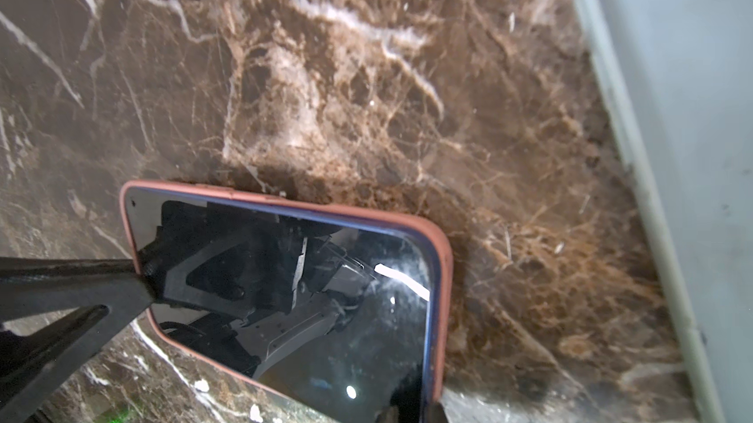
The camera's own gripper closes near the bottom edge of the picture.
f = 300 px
Suppose you drive the end effector forward by 10 mm. Would you still come up short of the pink phone case at x=416, y=223?
[A] Yes [B] No
=> [A]
Please report the up or down distance, in the wrist camera image, between the gripper's pointing line and the pink phone case at x=416, y=223.
[A] 54 mm down [B] 54 mm up
=> [B]
By how much, and which way, is the pink phone case at x=416, y=223 off to the side of the gripper?
=> 3 mm right.
